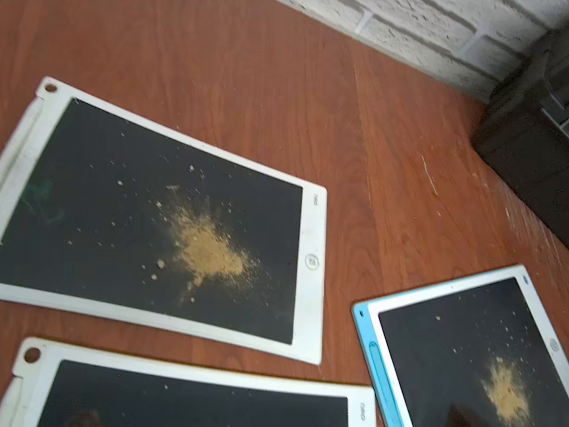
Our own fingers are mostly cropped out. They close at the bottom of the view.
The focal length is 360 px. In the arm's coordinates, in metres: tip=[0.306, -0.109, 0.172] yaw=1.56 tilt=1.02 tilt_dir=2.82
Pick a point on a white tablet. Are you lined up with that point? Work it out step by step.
White tablet: pixel (193, 418)
Going straight down, the gripper lands at: (164, 418)
Offset right in the image ≈ 0.017 m
Offset up in the image ≈ 0.000 m
Image right, in the arm's axes = (cos(yaw), sin(yaw)) = (cos(1.56), sin(1.56)) = (0.011, 1.000)
Image up, in the arm's axes = (-sin(yaw), cos(yaw)) = (-1.000, 0.011)
Move = offset right × image right + offset up × image up = 0.017 × (0.011, 1.000) + 0.000 × (-1.000, 0.011) = (0.000, 0.017) m
Goal = tip + move = (0.306, -0.109) + (0.000, 0.017) = (0.306, -0.092) m
Length of the move = √(0.000² + 0.017²) = 0.017 m
Lined up (within 0.02 m)? 0.017 < 0.02, so yes
